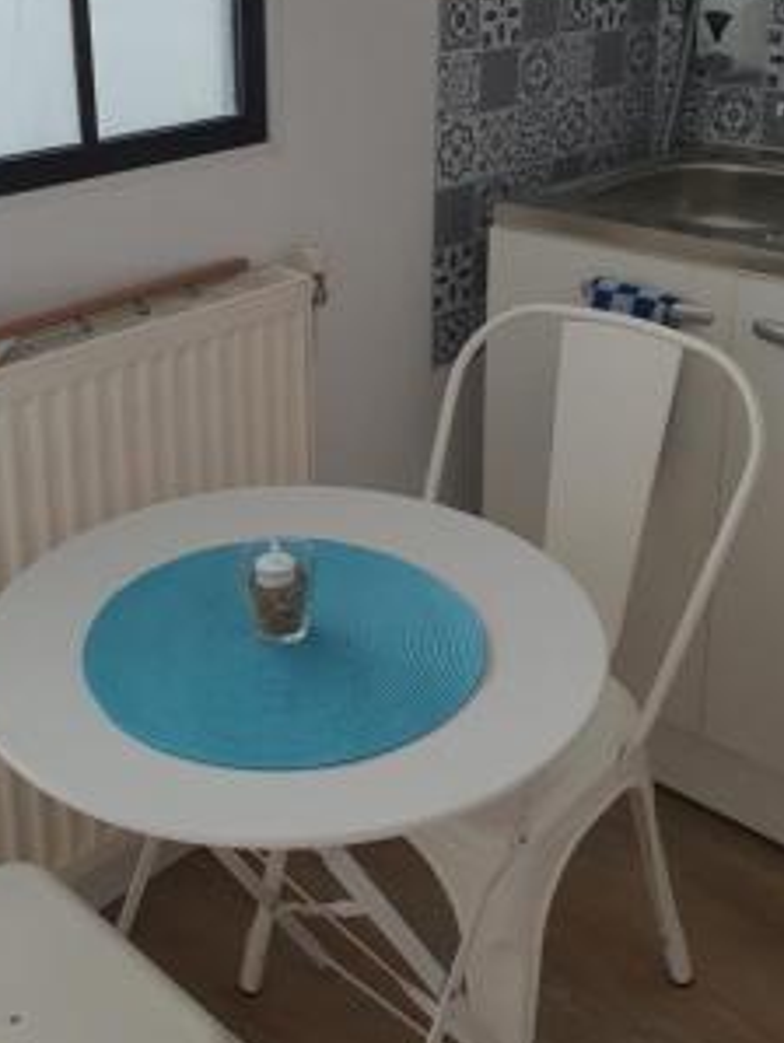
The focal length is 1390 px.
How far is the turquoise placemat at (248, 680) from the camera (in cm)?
133.8
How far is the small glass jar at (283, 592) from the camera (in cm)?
136.9
